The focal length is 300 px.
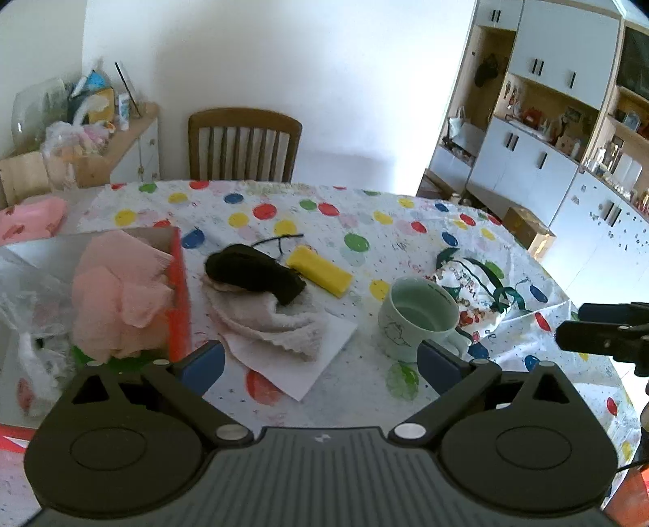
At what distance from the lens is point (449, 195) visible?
271.7 cm

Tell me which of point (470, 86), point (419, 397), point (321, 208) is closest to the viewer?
point (419, 397)

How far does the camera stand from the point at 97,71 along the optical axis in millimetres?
728

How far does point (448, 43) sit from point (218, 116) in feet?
3.524

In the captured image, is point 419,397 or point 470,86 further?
point 470,86

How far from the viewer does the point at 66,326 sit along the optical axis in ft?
0.865

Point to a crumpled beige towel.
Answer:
(268,324)

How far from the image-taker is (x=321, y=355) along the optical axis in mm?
318

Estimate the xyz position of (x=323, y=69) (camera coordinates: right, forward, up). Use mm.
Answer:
(8, 1023, 804)

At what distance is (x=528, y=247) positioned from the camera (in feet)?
5.562

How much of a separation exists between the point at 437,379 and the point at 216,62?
1218mm

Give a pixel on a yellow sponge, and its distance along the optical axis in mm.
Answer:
(321,271), 417 mm

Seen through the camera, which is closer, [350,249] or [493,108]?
[350,249]

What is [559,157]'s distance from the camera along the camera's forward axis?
157.7 centimetres

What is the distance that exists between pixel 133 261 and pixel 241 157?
1.054 meters

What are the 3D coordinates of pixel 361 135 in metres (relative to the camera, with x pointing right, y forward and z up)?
(0.179, 1.270, 0.610)

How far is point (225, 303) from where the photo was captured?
1.118 ft

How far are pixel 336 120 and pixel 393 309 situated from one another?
44.12 inches

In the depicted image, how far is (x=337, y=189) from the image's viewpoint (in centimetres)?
66.0

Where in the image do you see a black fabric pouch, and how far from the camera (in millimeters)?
(256,271), 341 millimeters
